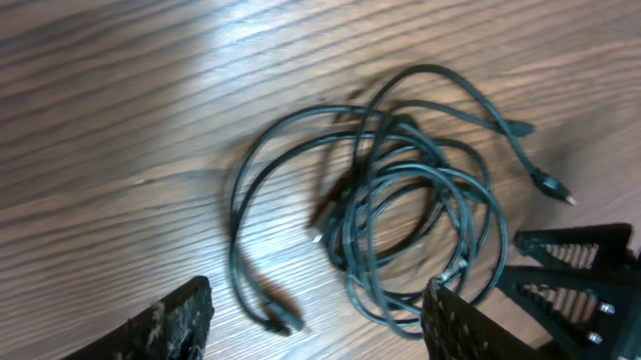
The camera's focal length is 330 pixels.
Is the gripper more to the left than the small plug at column 551, row 186 is?
yes
After a 0.06 m push forward along its pointing axis, is the end effector still shy of the small plug at column 551, row 186?
yes
